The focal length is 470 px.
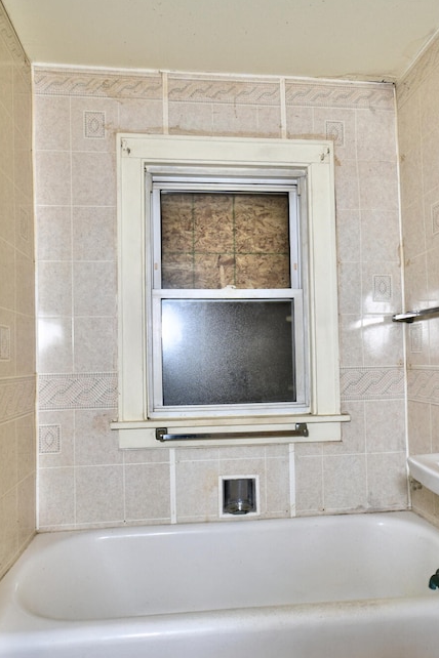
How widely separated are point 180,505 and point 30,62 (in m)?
1.89

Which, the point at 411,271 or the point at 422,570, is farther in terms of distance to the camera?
the point at 411,271

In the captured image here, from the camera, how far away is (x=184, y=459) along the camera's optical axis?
75.0 inches

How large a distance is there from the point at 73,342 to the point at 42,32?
1.15 m

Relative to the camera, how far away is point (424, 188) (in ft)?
6.16

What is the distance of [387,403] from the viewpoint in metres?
2.02

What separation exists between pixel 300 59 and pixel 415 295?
1.07 meters

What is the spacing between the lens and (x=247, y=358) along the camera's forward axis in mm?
2063

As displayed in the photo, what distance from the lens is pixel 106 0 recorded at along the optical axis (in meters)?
1.59

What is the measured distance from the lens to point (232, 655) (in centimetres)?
114

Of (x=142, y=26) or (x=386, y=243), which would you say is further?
(x=386, y=243)

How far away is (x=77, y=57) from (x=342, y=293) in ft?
4.72

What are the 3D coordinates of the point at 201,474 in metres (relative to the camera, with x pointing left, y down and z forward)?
(0.07, 0.60, 1.91)

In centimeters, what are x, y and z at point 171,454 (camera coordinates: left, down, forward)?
(19, 52, 190)

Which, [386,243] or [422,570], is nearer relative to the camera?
[422,570]

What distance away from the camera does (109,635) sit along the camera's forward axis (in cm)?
112

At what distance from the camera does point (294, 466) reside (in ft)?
6.40

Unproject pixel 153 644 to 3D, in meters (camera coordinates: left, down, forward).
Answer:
(0.16, 0.78, 1.12)

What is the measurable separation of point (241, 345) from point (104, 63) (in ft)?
4.23

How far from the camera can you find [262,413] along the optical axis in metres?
2.01

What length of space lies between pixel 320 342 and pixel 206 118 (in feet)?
3.48
